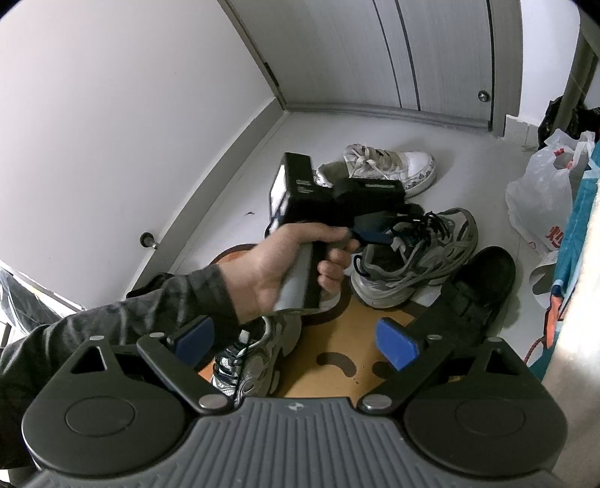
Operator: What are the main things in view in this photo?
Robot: Shoes, a mat, a hand holding a device, a plastic bag and a door
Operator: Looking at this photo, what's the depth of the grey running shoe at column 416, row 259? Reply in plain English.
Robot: The grey running shoe at column 416, row 259 lies at roughly 15.8 inches from the camera.
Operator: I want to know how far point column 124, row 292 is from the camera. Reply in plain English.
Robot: Measured from the camera, point column 124, row 292 is 26.7 inches away.
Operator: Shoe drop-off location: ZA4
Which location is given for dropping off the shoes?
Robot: Location ZA4
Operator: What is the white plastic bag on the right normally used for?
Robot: It is normally used for carrying shopping or other items.
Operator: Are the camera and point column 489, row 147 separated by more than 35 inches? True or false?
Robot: false
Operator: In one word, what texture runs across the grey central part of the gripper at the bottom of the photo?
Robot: Ridged
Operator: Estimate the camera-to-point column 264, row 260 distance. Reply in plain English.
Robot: The distance between the lens and point column 264, row 260 is 10.7 inches.
